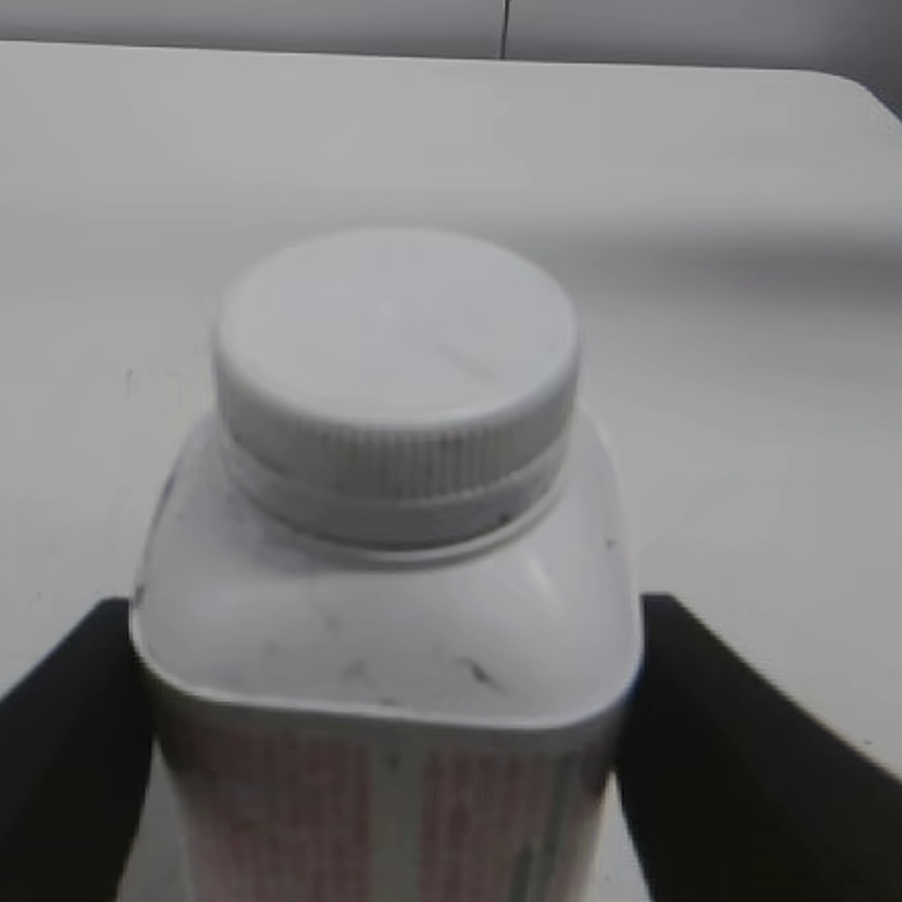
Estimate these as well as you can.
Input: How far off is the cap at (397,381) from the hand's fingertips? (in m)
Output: approx. 0.042 metres
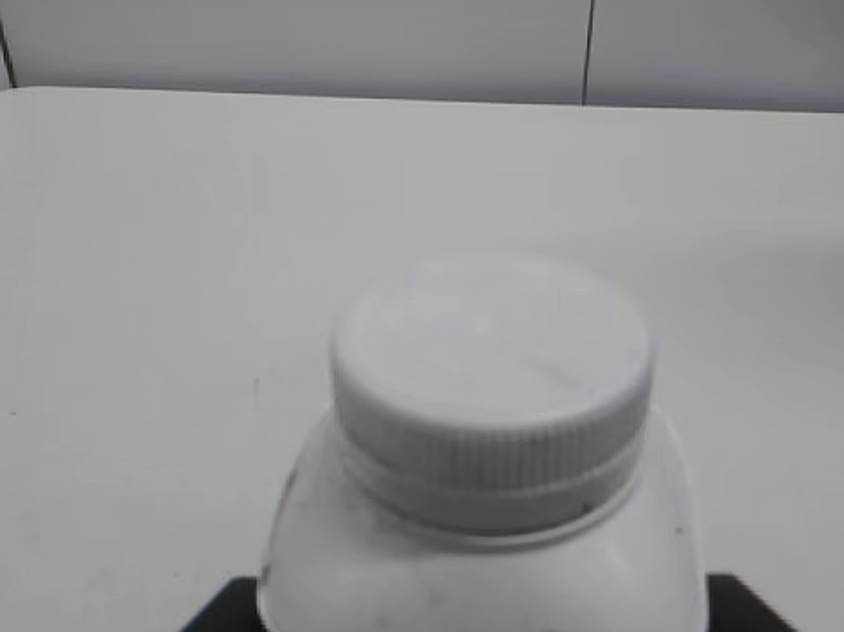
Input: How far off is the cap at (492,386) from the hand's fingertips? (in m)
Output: approx. 0.042 metres
